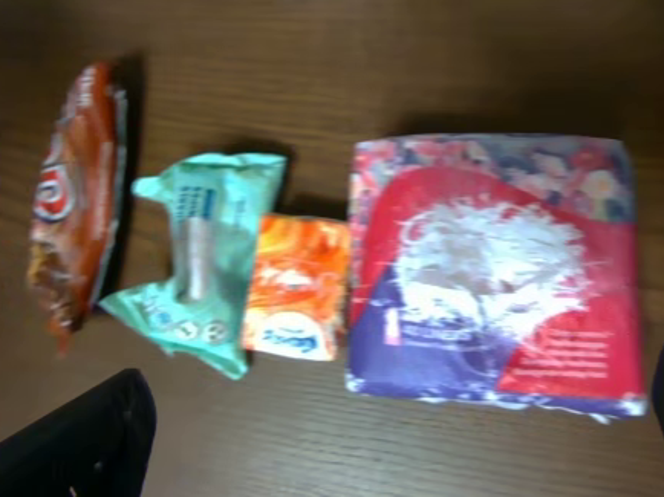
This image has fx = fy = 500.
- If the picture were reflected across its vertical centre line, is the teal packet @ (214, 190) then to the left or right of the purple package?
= right
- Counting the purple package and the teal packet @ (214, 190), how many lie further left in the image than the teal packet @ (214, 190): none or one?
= none
